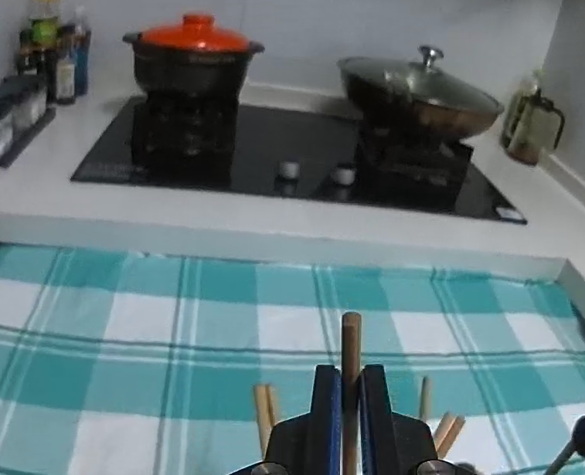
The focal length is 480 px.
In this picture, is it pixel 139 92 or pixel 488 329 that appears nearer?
pixel 488 329

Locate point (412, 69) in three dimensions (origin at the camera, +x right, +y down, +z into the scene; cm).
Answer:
(21.0, -30.5, 80.6)

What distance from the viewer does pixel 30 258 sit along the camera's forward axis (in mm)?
564

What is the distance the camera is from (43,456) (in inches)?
13.70

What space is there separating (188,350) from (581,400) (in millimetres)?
473

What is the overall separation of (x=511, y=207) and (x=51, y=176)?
770 mm

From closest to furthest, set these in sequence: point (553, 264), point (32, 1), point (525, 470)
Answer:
1. point (525, 470)
2. point (553, 264)
3. point (32, 1)

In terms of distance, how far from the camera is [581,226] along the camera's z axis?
2.648 feet

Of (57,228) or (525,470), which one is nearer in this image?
(525,470)

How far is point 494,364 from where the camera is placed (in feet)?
1.749

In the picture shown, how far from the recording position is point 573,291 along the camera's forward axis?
65.6 centimetres

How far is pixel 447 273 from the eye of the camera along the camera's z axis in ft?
2.197

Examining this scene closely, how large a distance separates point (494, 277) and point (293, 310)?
13.06 inches

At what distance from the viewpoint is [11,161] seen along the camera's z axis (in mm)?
666

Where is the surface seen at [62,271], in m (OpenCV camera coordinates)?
(-0.291, 0.040, 0.553)

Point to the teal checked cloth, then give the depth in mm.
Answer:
(79, 365), 443 mm

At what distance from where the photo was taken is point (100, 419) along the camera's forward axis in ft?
1.296

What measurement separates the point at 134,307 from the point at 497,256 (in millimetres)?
512
